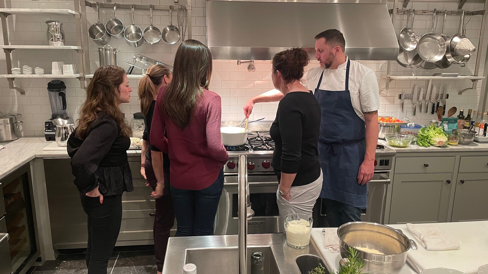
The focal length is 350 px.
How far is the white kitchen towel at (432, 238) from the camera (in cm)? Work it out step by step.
Opposite edges: (406, 224), (459, 247)
Real span ≈ 24.3 cm
Span in pixels = √((459 − 406)² + (247 − 224)²) = 58 px
Distance = focal length × real span / span in pixels = 350 × 24.3 / 58 = 146.6 cm
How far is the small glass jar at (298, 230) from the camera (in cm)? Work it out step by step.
Opposite edges: (298, 213), (298, 248)
Real span ≈ 14.6 cm
Span in pixels = 248 − 213 = 35 px
Distance = focal length × real span / span in pixels = 350 × 14.6 / 35 = 146.0 cm
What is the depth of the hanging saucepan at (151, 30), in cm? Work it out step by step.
Opposite edges: (149, 5), (160, 40)
Real span ≈ 34.8 cm
Span in pixels = √((160 − 149)² + (40 − 5)²) = 37 px
Distance = focal length × real span / span in pixels = 350 × 34.8 / 37 = 329.2 cm
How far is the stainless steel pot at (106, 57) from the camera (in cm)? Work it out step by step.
Opposite edges: (107, 44), (107, 65)
Real span ≈ 18.8 cm
Span in pixels = 65 − 44 = 21 px
Distance = focal length × real span / span in pixels = 350 × 18.8 / 21 = 313.3 cm
